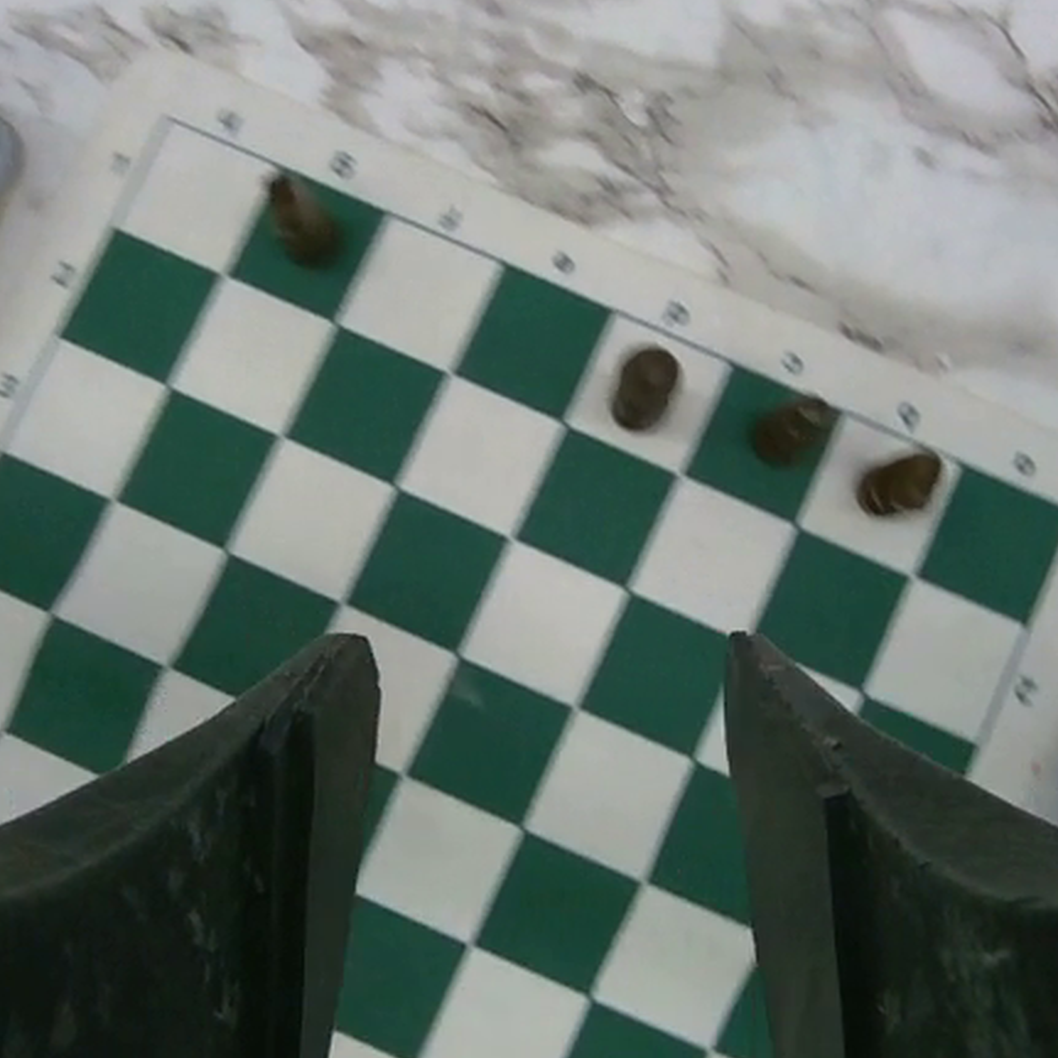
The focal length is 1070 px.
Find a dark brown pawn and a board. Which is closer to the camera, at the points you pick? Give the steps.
Dark brown pawn: at (646, 379), depth ≈ 27.8 cm
Board: at (271, 452), depth ≈ 31.3 cm
Comparison: 27.8 < 31.3
Closer: dark brown pawn
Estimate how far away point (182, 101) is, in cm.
32.3
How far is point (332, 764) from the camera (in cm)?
11.6
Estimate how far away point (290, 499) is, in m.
0.31
